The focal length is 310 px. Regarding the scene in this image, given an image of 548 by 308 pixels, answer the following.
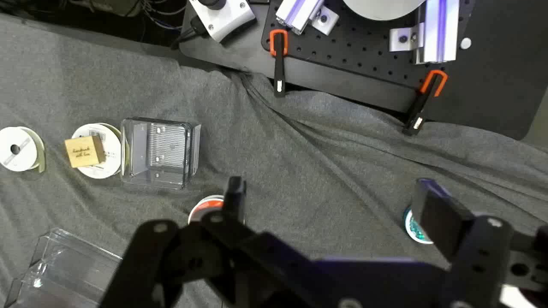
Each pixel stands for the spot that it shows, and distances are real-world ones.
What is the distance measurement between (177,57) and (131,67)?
0.272 feet

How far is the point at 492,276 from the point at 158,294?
0.09 meters

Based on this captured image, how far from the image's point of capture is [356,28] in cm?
50.5

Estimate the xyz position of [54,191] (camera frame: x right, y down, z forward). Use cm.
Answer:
(-42.2, 7.1, 60.5)

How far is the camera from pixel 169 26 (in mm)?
1224

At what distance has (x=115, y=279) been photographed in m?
0.08

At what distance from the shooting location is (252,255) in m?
0.09

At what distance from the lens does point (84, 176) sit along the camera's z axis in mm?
594

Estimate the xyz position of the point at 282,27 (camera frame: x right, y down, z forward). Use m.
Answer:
(0.014, -0.208, 0.510)

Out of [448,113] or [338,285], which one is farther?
[448,113]

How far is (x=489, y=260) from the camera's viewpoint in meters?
0.09

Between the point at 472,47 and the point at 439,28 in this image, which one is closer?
the point at 439,28

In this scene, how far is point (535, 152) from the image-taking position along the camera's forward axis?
1.660 ft

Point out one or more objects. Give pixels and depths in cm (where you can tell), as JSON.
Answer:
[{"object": "red ribbon spool", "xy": [209, 205]}, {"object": "wooden block", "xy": [83, 152], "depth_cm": 54.1}]

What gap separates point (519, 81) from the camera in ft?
1.65

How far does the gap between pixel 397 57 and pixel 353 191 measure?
9.27 inches

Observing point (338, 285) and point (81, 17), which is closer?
point (338, 285)

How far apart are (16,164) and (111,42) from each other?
288 millimetres
